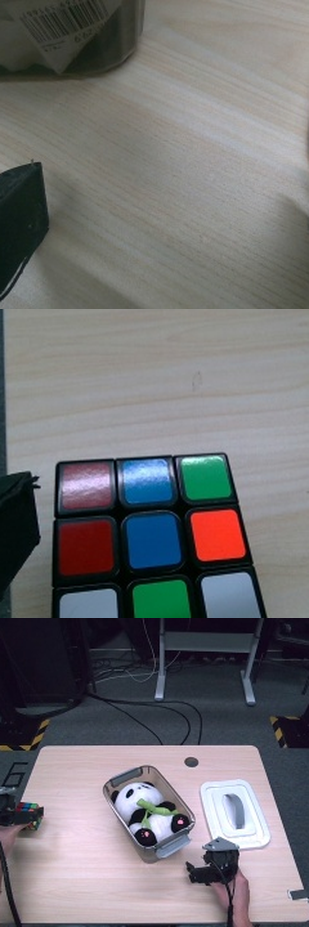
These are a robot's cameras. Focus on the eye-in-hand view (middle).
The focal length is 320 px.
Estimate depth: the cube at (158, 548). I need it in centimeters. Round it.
9 centimeters
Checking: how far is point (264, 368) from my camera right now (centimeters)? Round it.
21 centimeters
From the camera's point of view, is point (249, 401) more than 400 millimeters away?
no
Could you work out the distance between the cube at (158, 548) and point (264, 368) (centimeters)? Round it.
16 centimeters
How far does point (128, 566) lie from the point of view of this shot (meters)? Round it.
0.09 meters
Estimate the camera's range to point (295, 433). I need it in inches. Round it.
7 inches
